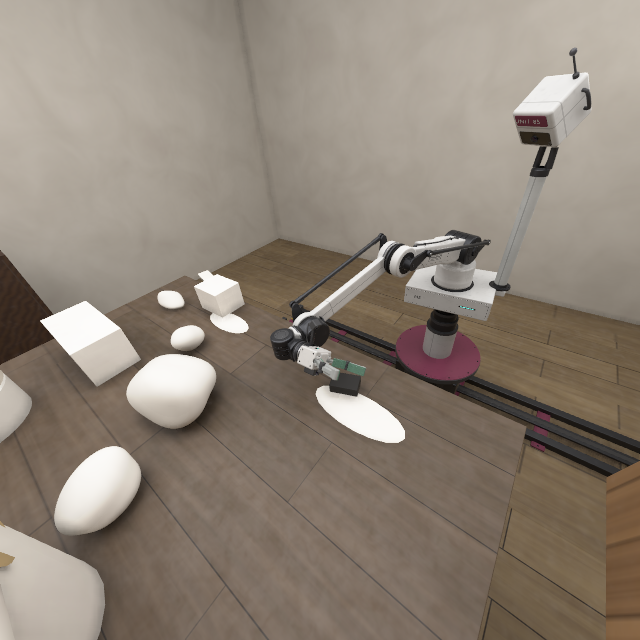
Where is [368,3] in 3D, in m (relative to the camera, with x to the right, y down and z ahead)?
(0.352, -2.295, 2.061)

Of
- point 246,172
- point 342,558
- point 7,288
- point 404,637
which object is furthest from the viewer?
point 246,172

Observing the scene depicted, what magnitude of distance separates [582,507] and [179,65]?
156.82 inches

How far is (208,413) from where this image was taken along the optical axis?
884 mm

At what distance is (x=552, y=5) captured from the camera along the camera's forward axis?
158.2 cm

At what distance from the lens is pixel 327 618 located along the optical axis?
1.687 ft

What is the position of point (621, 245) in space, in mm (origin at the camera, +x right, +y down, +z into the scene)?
(2038, -504, 1921)

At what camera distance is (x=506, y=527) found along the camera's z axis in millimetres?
1204

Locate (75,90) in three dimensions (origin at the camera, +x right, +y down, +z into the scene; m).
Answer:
(-1.716, -1.611, 1.995)

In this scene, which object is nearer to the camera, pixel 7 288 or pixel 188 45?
pixel 7 288

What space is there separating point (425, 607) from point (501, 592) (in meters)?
0.870

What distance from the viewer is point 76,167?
212.6cm

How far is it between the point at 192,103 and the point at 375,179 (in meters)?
1.817

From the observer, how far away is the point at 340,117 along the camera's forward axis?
8.560 feet

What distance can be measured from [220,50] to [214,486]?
3566 millimetres

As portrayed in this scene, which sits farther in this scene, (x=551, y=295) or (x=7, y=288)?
(x=551, y=295)

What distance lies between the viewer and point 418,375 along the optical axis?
157.5 cm

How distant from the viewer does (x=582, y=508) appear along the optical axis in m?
1.235

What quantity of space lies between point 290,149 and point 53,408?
10.227ft

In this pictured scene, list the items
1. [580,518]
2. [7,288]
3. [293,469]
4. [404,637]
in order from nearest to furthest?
[404,637]
[293,469]
[580,518]
[7,288]

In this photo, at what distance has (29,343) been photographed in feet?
5.894

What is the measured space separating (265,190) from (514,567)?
3.844m

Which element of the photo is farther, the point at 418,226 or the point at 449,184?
the point at 418,226
